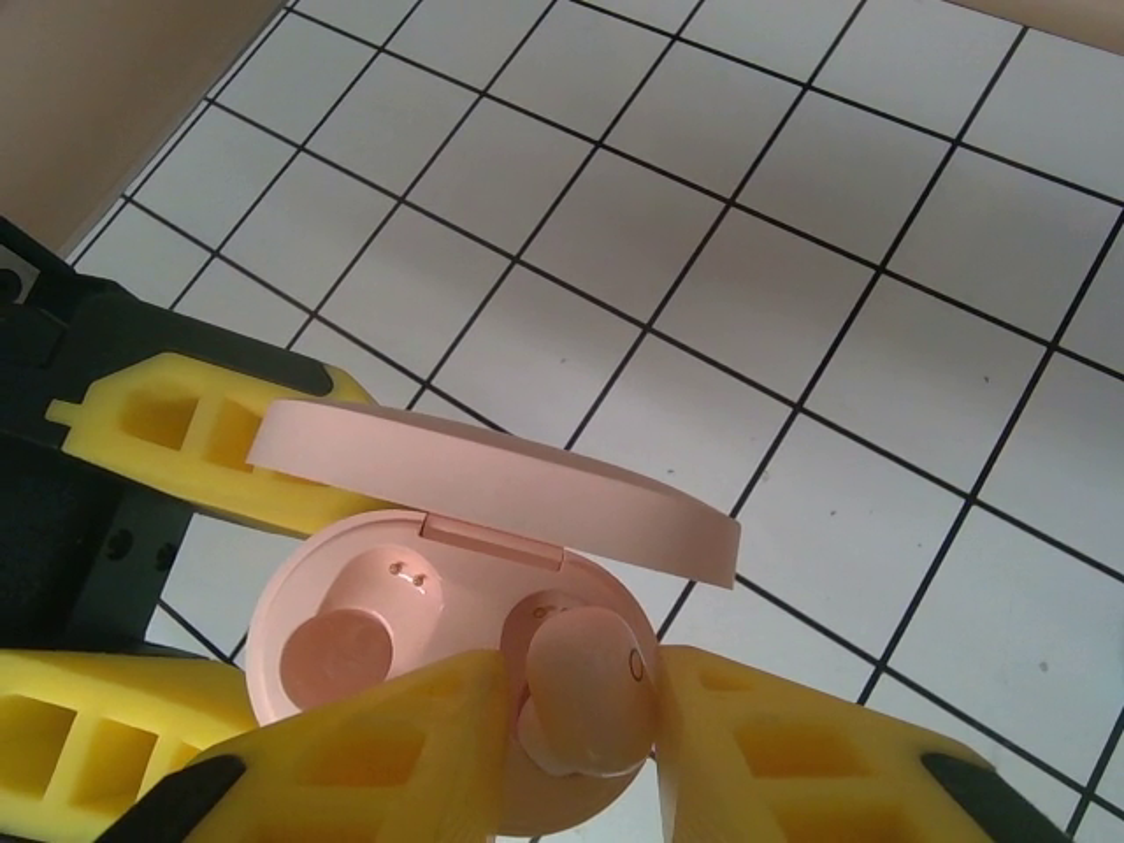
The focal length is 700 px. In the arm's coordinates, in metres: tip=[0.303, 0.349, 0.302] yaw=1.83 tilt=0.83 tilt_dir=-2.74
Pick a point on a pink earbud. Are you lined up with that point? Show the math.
Pink earbud: pixel (580, 680)
Where the gripper would land if lowered straight down: (576, 684)
Offset right in the picture ≈ 0.001 m
Offset up in the picture ≈ 0.000 m
Picture right, in the arm's axes = (cos(yaw), sin(yaw)) = (cos(1.83), sin(1.83)) = (-0.256, 0.967)
Picture up, in the arm's axes = (-sin(yaw), cos(yaw)) = (-0.967, -0.256)
Move = offset right × picture right + offset up × picture up = 0.001 × (-0.256, 0.967) + 0.000 × (-0.967, -0.256) = (0.000, 0.001) m
Goal = tip + move = (0.303, 0.349) + (0.000, 0.001) = (0.303, 0.350) m
Length of the move = √(0.000² + 0.001²) = 0.001 m
Lined up (within 0.02 m)? 0.001 < 0.02, so yes
